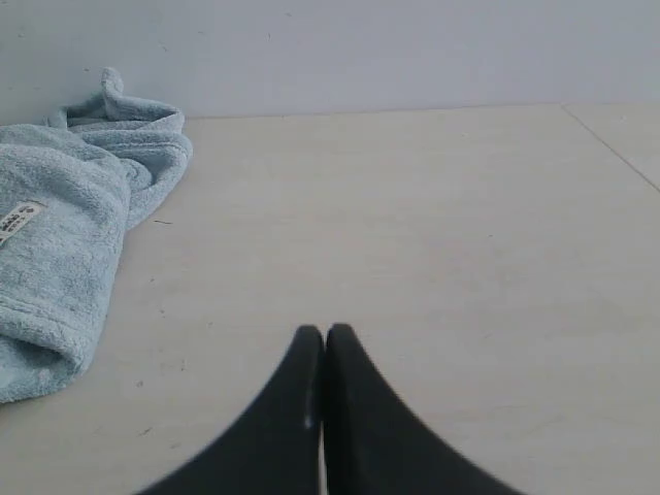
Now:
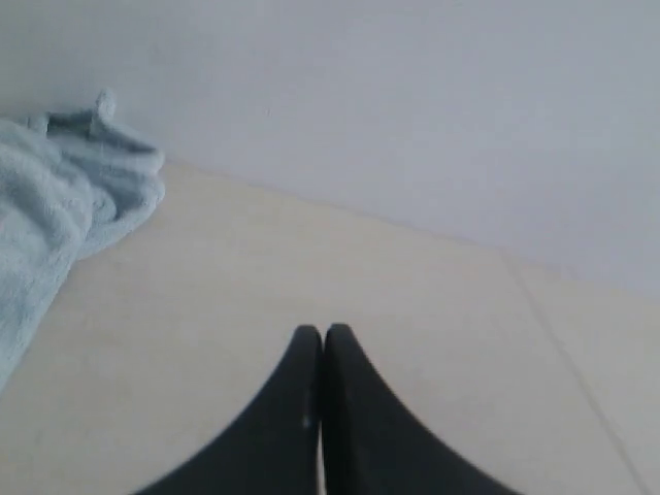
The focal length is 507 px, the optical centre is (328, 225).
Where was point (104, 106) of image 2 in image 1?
[111, 84]
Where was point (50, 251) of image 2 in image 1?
[98, 227]
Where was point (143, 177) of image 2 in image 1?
[168, 140]
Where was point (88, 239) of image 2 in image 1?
[133, 210]
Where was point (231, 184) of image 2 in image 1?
[254, 122]
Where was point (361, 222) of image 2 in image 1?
[393, 119]
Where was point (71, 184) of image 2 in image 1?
[100, 163]
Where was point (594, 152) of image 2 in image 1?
out of view
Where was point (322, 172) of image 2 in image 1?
[337, 81]
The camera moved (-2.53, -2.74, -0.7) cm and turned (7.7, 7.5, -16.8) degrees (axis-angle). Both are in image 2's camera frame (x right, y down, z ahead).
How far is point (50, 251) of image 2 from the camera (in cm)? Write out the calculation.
Same point in image 1: (98, 227)
Lens distortion: small
With the camera's turn undone = (98, 227) rotated by (-7.7, -7.5, 16.8) degrees = (13, 215)
Shift in x = 13 - 50 = -37 px
Pixels from centre = 13 - 328 = -315 px
Depth = (focal length * move right - pixels from centre * move ahead) / shift = (507 * (-2.53) - (-315) * (-0.7)) / (-37) = (-1282.71 - 220.5) / (-37) = -1503.21 / (-37) = 40.6 cm
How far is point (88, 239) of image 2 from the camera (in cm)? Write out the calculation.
Same point in image 1: (133, 210)
Lens distortion: small
With the camera's turn undone = (133, 210) rotated by (-7.7, -7.5, 16.8) degrees = (57, 209)
Shift in x = 57 - 88 = -31 px
Pixels from centre = 57 - 328 = -271 px
Depth = (focal length * move right - pixels from centre * move ahead) / shift = (507 * (-2.53) - (-271) * (-0.7)) / (-31) = (-1282.71 - 189.7) / (-31) = -1472.41 / (-31) = 47.5 cm
